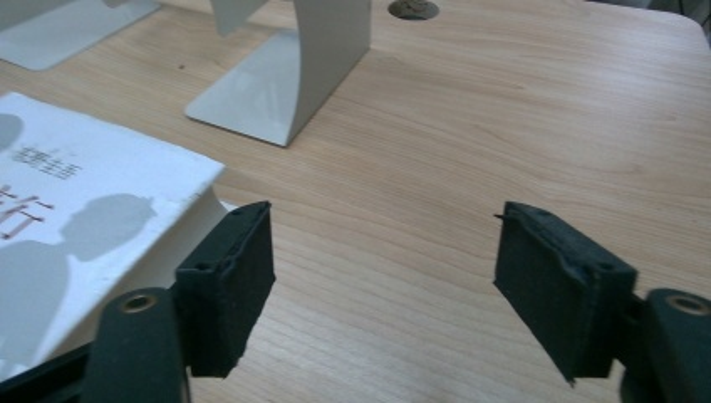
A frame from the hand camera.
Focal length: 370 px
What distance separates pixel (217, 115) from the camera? About 24.4 cm.
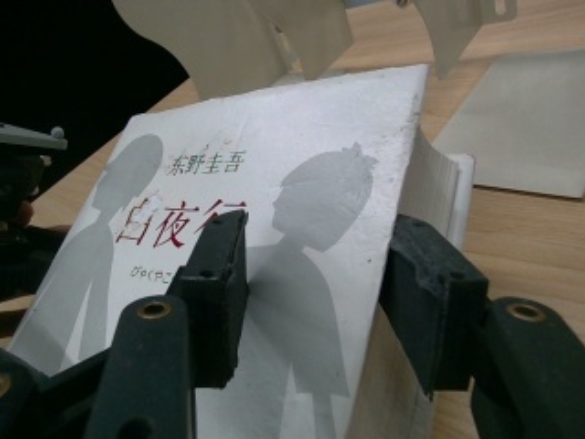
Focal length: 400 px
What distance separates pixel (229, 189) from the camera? About 12.0 cm.
